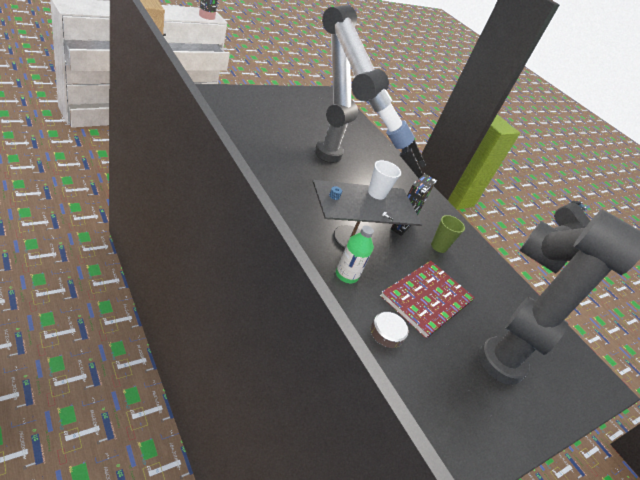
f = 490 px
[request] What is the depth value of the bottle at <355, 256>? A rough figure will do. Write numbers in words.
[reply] one hundred twenty-one centimetres
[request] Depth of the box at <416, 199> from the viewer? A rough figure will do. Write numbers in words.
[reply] one hundred thirty-nine centimetres
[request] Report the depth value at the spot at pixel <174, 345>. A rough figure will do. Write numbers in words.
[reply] one hundred forty-five centimetres
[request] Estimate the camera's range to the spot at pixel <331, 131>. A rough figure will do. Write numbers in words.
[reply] one hundred sixty-two centimetres
